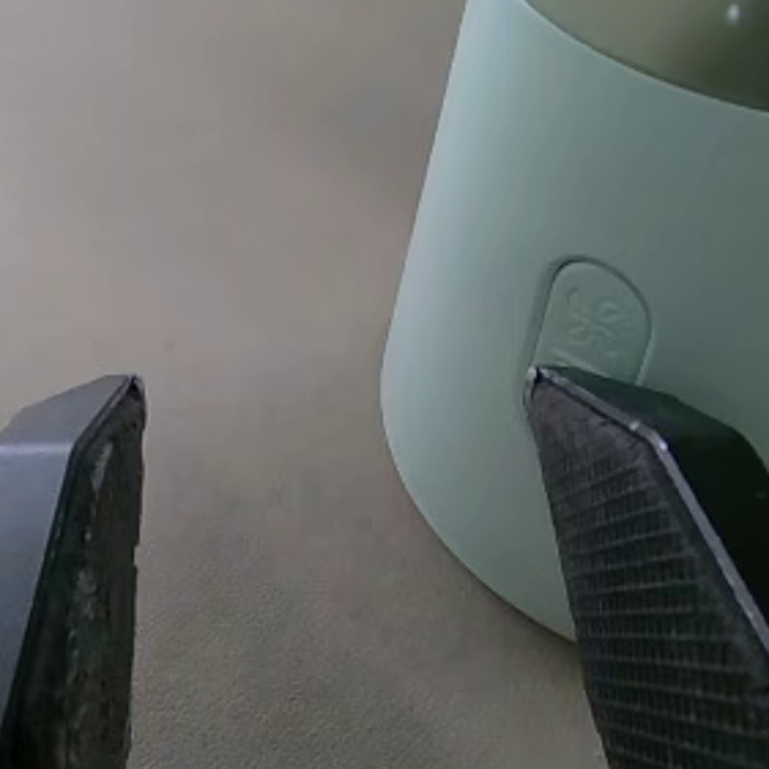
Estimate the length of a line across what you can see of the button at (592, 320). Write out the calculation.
Actual size ≈ 1.0 cm
Edge pixels: (546, 309), (650, 334)
Apparent size = √((650 − 546)² + (334 − 309)²) = 107 px
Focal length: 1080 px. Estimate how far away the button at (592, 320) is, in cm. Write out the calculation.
Depth = focal length × actual size / apparent size = 1080 × 1.0 / 107 = 10.1 cm
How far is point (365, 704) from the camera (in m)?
0.110
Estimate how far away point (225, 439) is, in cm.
13.7
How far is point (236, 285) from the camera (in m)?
0.161
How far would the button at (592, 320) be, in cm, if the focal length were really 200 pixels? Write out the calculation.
Depth = focal length × actual size / apparent size = 200 × 1.0 / 107 = 1.9 cm
